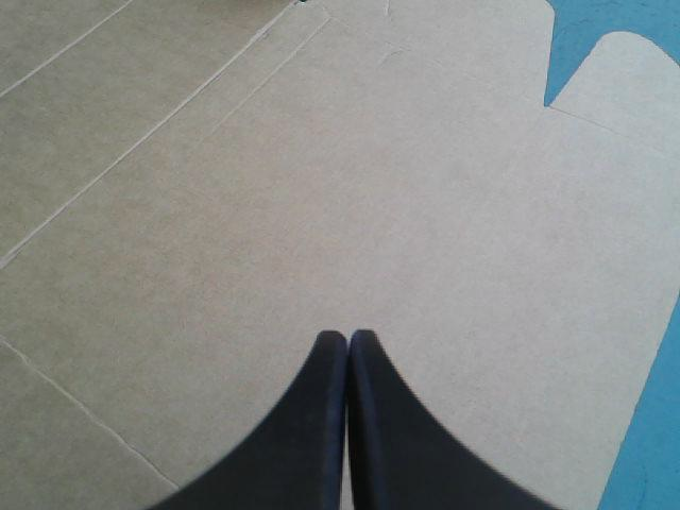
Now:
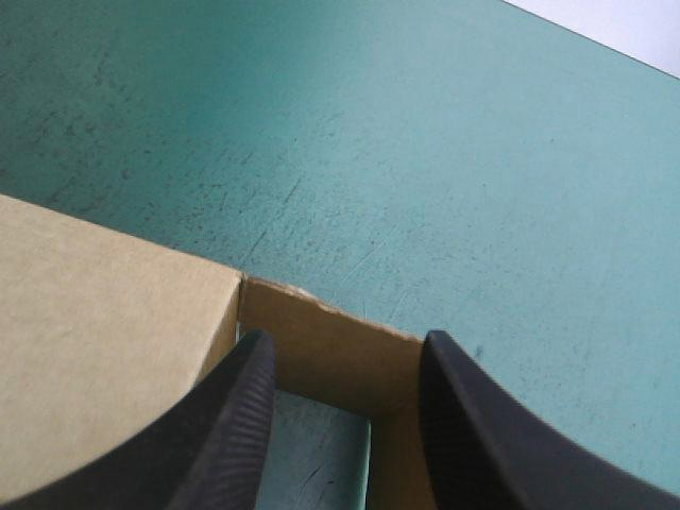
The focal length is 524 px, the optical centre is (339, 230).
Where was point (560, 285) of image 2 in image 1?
out of view
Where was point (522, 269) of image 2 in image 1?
out of view
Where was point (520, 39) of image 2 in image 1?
out of view
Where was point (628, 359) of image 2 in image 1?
out of view
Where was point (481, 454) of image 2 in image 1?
on the gripper
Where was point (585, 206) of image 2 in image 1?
out of view
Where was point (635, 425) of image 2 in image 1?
out of view
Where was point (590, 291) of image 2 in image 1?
out of view
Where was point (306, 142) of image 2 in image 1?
out of view
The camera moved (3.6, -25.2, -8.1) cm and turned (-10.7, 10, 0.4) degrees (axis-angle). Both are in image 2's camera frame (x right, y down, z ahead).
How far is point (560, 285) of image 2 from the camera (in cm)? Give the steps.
In image 1: out of view, so can't triangulate
Depth ≈ 44.6 cm
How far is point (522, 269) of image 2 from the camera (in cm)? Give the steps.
In image 1: out of view, so can't triangulate
Depth ≈ 44.5 cm
